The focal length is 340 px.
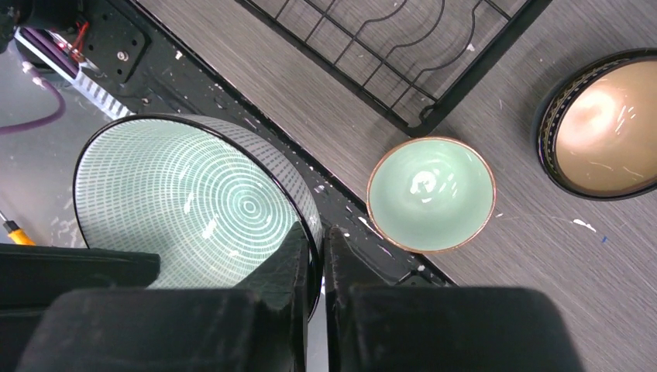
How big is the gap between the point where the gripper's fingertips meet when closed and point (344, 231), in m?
0.272

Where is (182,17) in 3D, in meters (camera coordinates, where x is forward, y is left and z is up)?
(0.359, 0.153, 0.187)

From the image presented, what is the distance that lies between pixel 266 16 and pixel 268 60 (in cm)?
4.2

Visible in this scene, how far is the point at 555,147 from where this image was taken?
0.882ft

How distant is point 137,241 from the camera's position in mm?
166

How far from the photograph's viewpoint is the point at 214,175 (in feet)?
0.548

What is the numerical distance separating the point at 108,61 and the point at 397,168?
34.9cm

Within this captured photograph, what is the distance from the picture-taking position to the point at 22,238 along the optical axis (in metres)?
0.496

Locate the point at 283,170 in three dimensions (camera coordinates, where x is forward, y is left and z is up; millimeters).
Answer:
(119, 14, 7)

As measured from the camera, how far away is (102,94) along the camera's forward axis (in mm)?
405

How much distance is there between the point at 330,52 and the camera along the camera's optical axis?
346mm

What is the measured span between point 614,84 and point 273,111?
0.317m

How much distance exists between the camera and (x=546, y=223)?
14.60 inches

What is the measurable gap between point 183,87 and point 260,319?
406 mm

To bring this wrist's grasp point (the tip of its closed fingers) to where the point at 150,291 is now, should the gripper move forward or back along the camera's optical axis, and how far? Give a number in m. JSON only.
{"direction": "back", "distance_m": 0.115}

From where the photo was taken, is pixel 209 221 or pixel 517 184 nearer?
pixel 209 221

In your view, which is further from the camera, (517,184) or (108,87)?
(108,87)

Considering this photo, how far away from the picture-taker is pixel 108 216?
15.7cm

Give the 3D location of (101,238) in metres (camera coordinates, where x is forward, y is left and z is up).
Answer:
(0.156, 0.105, -0.023)

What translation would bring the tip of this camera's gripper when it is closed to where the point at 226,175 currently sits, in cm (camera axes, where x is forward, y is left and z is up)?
(1.7, 4.6, 2.5)

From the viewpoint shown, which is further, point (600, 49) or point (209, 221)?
point (600, 49)

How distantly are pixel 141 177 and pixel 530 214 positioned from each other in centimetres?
38.3

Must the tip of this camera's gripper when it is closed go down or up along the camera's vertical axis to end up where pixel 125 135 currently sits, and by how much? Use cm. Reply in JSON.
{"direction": "up", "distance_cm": 4.1}

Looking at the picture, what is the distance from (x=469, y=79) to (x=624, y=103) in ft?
0.445

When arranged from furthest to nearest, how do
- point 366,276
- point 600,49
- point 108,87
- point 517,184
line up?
point 108,87
point 517,184
point 600,49
point 366,276

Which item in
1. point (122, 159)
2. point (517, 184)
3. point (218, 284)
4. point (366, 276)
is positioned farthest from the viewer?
point (517, 184)

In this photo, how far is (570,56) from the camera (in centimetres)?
31.0
